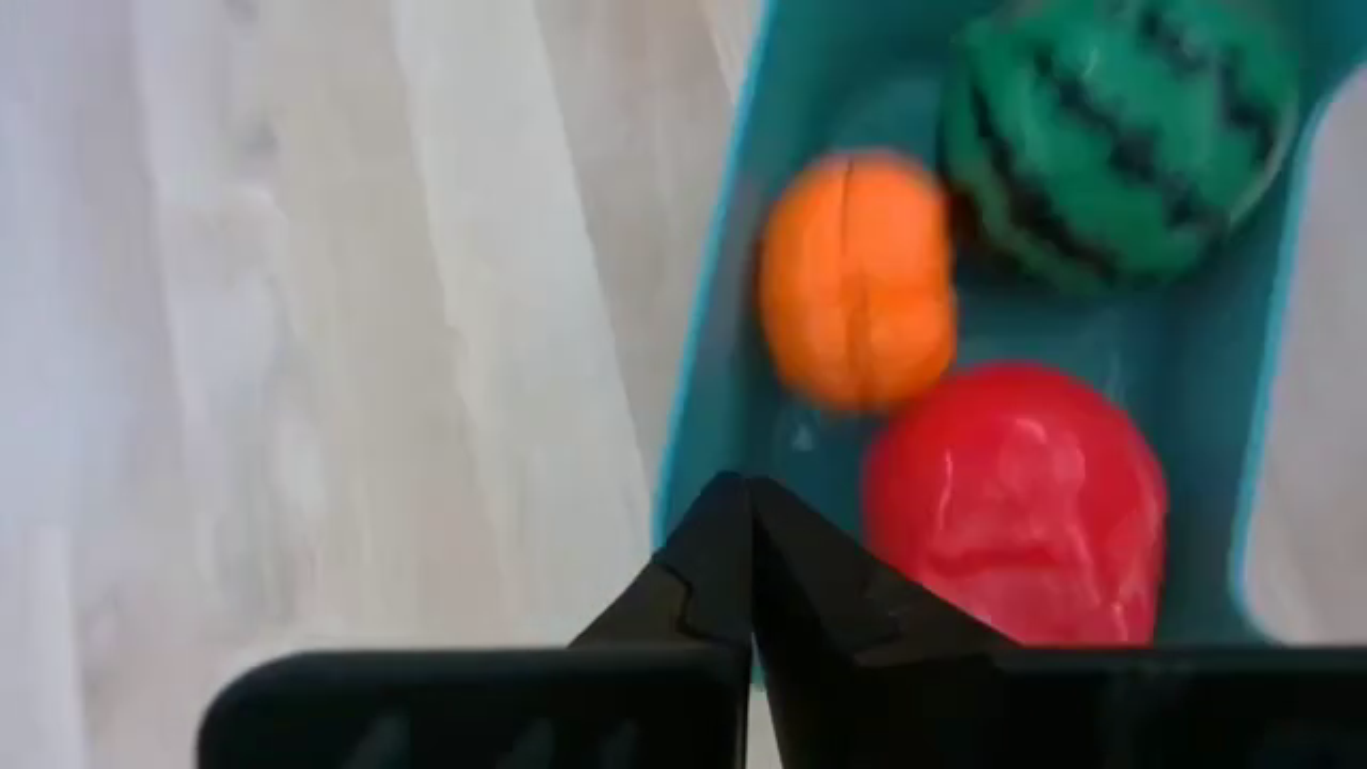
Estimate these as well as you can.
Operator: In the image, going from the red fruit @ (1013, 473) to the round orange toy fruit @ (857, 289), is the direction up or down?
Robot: Up.
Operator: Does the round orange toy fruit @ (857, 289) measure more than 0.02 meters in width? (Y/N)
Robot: Y.
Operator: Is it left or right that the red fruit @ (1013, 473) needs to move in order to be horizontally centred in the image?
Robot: Left.
